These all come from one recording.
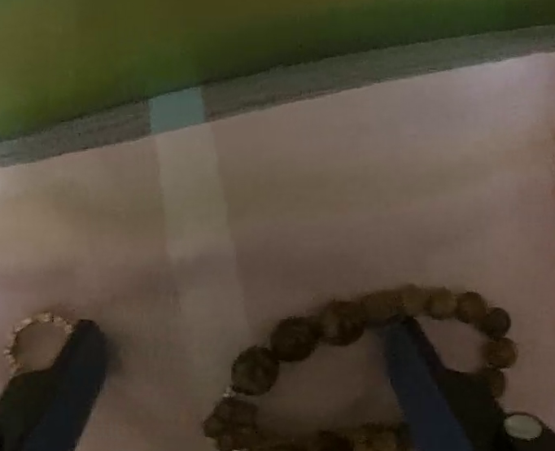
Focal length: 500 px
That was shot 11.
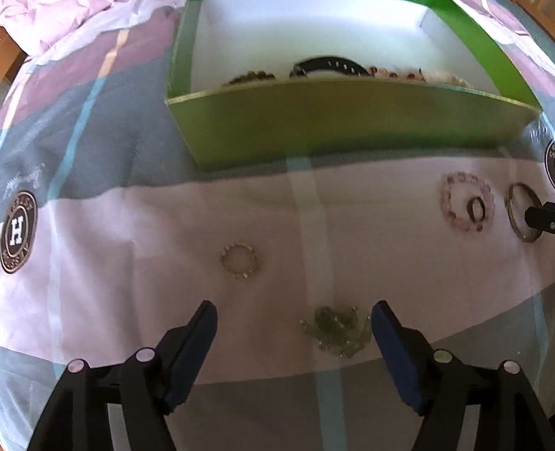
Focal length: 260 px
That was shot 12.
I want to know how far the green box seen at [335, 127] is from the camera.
Roughly 14.2 centimetres.

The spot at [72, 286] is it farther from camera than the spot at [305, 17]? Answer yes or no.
no

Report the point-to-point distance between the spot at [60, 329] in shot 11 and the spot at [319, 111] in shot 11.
Best guess: 8.7 centimetres.

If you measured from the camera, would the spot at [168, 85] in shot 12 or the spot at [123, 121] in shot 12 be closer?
The spot at [168, 85] in shot 12 is in front.

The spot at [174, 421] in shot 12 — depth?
The depth is 12.1 centimetres.

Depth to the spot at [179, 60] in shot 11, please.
11.4 centimetres.

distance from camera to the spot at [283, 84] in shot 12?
Maybe 10.4 centimetres.

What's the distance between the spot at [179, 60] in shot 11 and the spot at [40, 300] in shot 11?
Close to 7.0 centimetres.

